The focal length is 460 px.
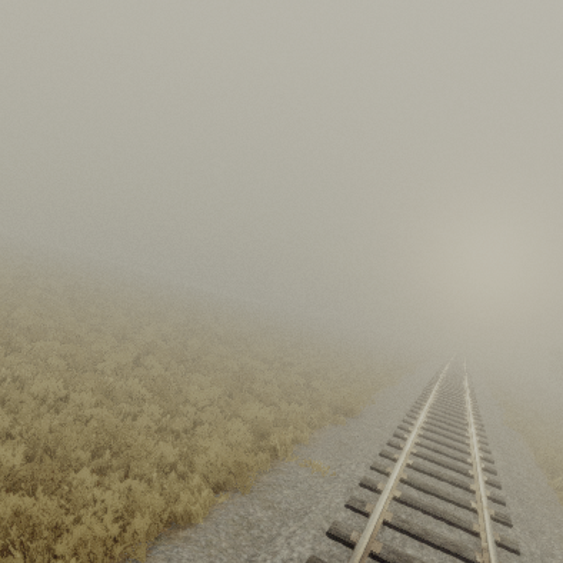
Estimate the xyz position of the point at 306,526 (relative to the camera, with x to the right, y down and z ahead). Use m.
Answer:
(0.32, 3.22, 6.20)

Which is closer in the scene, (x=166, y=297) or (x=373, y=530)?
(x=373, y=530)

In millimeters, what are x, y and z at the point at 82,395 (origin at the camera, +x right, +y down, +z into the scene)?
(-3889, 2213, 8974)

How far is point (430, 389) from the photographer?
23.0 meters

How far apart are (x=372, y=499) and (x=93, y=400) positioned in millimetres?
5381

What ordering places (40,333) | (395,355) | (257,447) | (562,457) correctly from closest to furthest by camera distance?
(257,447) → (40,333) → (562,457) → (395,355)

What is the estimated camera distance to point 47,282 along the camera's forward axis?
2365cm

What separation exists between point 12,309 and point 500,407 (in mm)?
24265

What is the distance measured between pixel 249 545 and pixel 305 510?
135 cm

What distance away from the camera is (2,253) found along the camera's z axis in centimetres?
3166

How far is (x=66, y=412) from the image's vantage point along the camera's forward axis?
28.1ft

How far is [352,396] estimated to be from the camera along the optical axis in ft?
46.1

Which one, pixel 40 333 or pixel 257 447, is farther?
pixel 40 333

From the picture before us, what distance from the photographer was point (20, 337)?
41.0ft

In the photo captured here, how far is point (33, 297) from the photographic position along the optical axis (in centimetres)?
1829

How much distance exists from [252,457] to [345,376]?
1467 cm

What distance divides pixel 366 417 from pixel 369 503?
6849mm

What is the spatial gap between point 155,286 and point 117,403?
32859 millimetres

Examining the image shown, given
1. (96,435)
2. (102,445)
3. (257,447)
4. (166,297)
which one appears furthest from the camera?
(166,297)

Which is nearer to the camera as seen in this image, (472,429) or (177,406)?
(177,406)

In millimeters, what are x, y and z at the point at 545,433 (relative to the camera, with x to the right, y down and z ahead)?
(12333, 7139, 22057)

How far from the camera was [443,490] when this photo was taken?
348 inches
